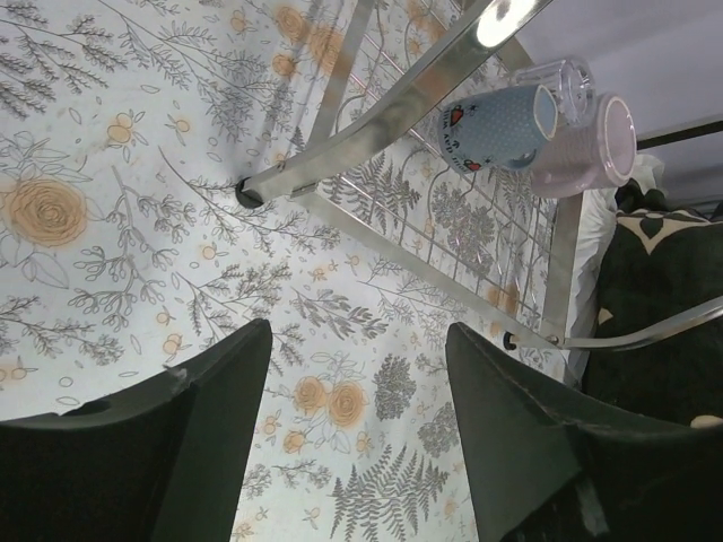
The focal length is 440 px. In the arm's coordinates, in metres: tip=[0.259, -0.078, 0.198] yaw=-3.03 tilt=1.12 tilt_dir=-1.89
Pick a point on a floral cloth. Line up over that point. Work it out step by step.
Floral cloth: at (141, 104)
Going straight down, the gripper lands at: (171, 322)
Error right in the image ≈ -0.025 m
Error up in the image ≈ 0.143 m
Image right, in the arm's axes = (cos(yaw), sin(yaw)) = (cos(-3.03), sin(-3.03)) = (-0.994, -0.111)
Image up, in the arm's axes = (-sin(yaw), cos(yaw)) = (0.111, -0.994)
Move = error right × image right + error up × image up = -0.025 × (-0.994, -0.111) + 0.143 × (0.111, -0.994) = (0.041, -0.139) m
New position = tip + move = (0.259, -0.078) + (0.041, -0.139) = (0.300, -0.217) m
Distance to move = √(0.041² + (-0.139)²) = 0.145 m
Lined up already (within 0.02 m)? 0.145 ≥ 0.02, so no
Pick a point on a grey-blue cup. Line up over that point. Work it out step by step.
Grey-blue cup: at (498, 129)
Going straight down, the gripper lands at: (171, 322)
Error right in the image ≈ 0.222 m
Error up in the image ≈ 0.159 m
Image right, in the arm's axes = (cos(yaw), sin(yaw)) = (cos(-3.03), sin(-3.03)) = (-0.994, -0.111)
Image up, in the arm's axes = (-sin(yaw), cos(yaw)) = (0.111, -0.994)
Move = error right × image right + error up × image up = 0.222 × (-0.994, -0.111) + 0.159 × (0.111, -0.994) = (-0.203, -0.183) m
New position = tip + move = (0.259, -0.078) + (-0.203, -0.183) = (0.056, -0.261) m
Distance to move = √((-0.203)² + (-0.183)²) = 0.273 m
Lined up already (within 0.02 m)? 0.273 ≥ 0.02, so no
